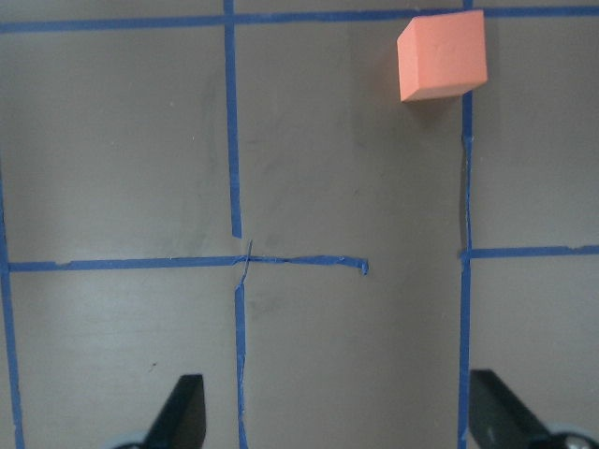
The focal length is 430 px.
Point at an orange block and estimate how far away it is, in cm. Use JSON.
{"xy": [442, 55], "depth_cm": 37.2}
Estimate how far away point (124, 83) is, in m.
0.432
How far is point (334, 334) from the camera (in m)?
0.460
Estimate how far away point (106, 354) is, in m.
0.460
